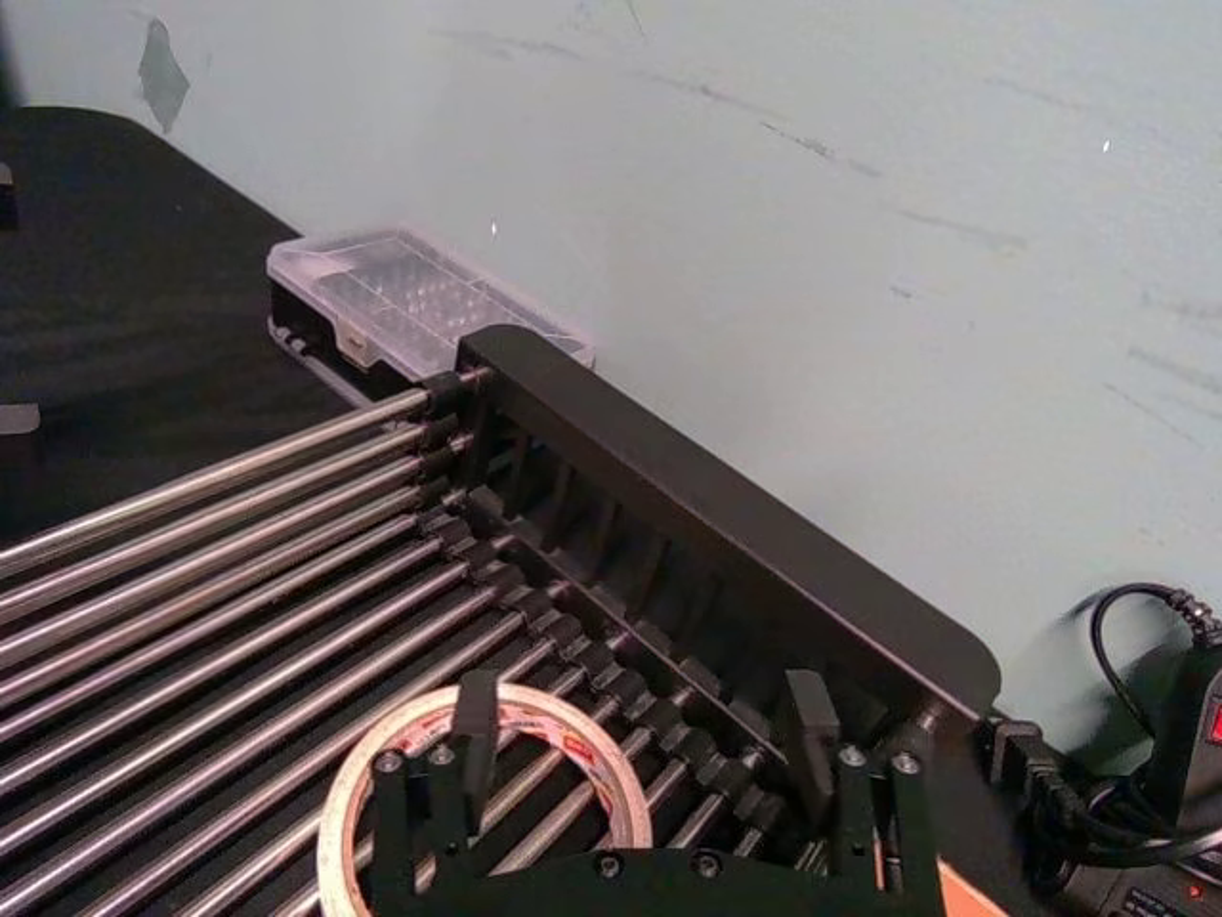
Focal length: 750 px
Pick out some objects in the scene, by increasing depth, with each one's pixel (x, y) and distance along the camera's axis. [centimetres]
1. black power strip: [1148, 841]; 23.1 cm
2. black metal roller rack: [188, 667]; 24.0 cm
3. clear plastic organizer box: [392, 297]; 37.7 cm

